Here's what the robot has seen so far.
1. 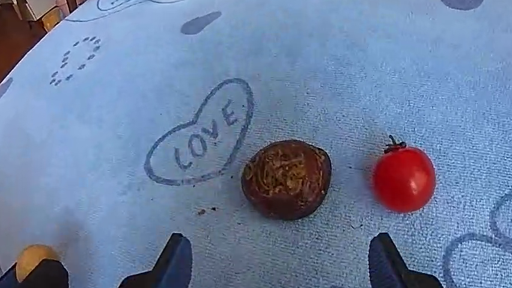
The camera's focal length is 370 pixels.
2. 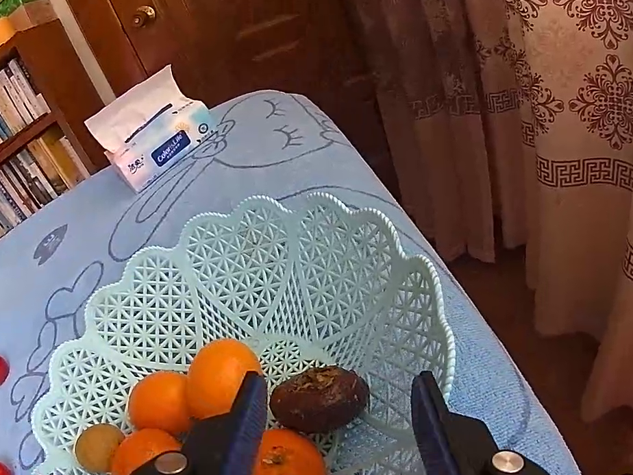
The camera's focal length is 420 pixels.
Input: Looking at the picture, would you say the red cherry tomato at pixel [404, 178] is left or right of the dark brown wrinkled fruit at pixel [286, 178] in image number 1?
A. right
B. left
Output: A
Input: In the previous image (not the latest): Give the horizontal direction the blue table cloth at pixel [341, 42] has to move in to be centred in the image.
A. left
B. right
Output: A
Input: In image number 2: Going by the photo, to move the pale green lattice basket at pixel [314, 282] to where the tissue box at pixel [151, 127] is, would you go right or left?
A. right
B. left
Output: B
